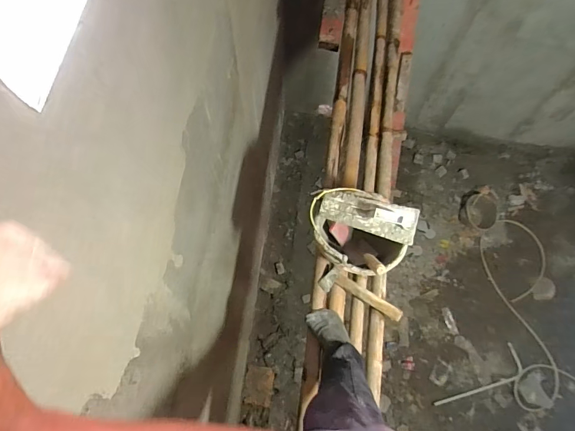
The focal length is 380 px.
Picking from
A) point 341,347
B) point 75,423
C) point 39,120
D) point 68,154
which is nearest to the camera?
point 75,423

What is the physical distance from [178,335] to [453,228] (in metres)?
2.122

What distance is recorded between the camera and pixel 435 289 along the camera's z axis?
2.479 m

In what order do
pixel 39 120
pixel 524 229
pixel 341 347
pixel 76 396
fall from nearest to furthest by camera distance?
1. pixel 39 120
2. pixel 76 396
3. pixel 341 347
4. pixel 524 229

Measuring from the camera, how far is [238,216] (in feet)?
5.978

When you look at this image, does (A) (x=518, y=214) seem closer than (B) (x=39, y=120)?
No

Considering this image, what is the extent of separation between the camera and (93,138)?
1.654 feet

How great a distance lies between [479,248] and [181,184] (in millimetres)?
2235

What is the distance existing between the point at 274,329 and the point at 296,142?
1309 millimetres

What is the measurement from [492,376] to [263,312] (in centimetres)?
146.1

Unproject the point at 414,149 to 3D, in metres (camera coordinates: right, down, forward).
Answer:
(0.918, -0.476, 2.716)

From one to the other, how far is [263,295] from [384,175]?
5.035 ft

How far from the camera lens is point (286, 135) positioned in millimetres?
2753

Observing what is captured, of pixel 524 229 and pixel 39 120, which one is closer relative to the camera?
pixel 39 120

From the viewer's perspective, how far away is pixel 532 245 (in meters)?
2.255

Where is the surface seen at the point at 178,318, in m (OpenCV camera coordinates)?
(-0.261, 0.247, 0.926)

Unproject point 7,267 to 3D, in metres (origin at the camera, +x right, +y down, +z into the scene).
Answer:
(-0.236, 0.044, 0.328)

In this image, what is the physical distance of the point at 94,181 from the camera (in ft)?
1.700

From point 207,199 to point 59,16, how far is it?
26.40 inches

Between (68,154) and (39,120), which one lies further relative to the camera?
(68,154)

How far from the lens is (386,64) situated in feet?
4.692

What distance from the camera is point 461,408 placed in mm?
2258

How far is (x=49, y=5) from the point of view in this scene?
394 millimetres
